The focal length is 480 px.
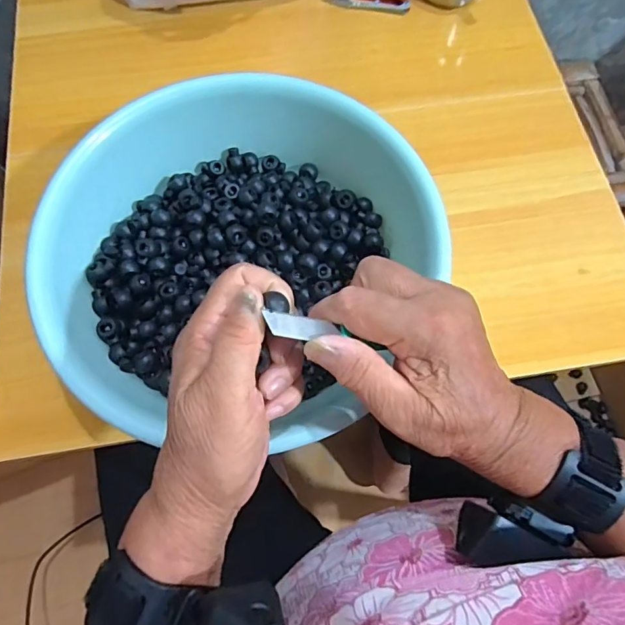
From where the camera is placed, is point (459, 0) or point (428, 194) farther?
point (459, 0)

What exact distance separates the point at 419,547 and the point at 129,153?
364mm

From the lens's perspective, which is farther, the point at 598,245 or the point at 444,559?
the point at 598,245

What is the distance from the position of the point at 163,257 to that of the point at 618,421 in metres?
0.861

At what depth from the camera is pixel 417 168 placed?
36.6cm

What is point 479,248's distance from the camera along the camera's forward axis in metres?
0.458

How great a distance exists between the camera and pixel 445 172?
486 mm

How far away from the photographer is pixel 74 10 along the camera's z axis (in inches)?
21.25

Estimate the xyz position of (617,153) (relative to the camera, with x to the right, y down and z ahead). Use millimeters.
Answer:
(519, -272, 819)

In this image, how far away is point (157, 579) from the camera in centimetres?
21.6

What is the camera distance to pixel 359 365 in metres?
0.230

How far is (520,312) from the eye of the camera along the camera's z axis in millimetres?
442

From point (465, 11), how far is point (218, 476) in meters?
0.577

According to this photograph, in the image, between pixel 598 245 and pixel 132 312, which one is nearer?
pixel 132 312

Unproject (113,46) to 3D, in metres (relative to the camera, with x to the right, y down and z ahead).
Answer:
(-0.225, -0.302, 0.526)

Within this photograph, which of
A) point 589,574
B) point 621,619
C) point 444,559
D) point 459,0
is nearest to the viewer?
point 621,619

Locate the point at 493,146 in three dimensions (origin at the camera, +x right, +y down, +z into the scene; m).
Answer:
(0.185, -0.171, 0.488)

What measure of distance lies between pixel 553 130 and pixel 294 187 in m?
0.286

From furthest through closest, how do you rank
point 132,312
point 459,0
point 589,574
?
1. point 459,0
2. point 132,312
3. point 589,574

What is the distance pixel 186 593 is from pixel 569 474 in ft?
0.638

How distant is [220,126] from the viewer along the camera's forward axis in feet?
1.388

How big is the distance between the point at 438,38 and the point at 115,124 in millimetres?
390

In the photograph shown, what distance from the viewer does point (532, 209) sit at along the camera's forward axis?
47.2cm
